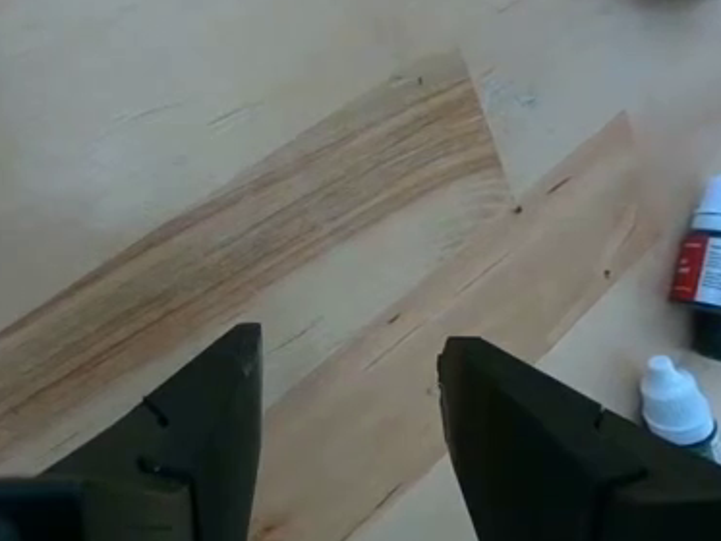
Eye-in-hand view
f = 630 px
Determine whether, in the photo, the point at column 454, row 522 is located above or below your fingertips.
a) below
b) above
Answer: a)
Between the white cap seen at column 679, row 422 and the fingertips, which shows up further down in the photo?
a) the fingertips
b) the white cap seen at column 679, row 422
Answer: b)
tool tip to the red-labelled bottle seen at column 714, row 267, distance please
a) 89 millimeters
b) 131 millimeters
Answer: b)
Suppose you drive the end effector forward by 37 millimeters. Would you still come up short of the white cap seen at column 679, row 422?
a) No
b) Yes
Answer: b)
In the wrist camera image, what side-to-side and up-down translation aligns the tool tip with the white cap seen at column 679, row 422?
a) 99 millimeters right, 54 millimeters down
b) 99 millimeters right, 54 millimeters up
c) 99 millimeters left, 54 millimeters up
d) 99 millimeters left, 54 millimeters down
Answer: a)
